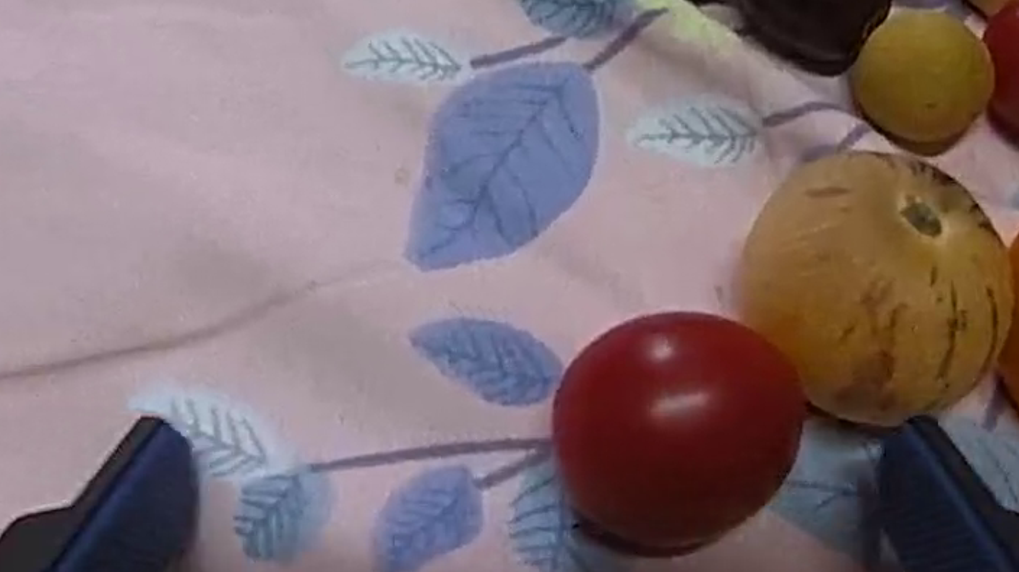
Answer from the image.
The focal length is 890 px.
[request] Which lateral direction should the tomato at 674,421 be displaced in so that it is horizontally centred in the frame, the camera remaining stationary?
[reply] Left.
[request] Does the tomato at 674,421 measure more than 80 millimetres in width? Yes or no?
[reply] No.
